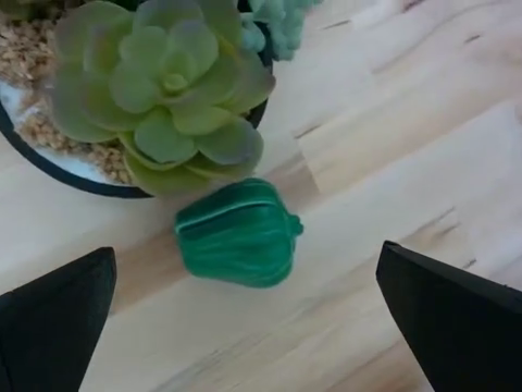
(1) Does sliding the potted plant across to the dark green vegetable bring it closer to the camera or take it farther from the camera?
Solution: Farther
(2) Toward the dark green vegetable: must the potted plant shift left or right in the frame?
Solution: Right
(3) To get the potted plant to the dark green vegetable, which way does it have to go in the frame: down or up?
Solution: Down
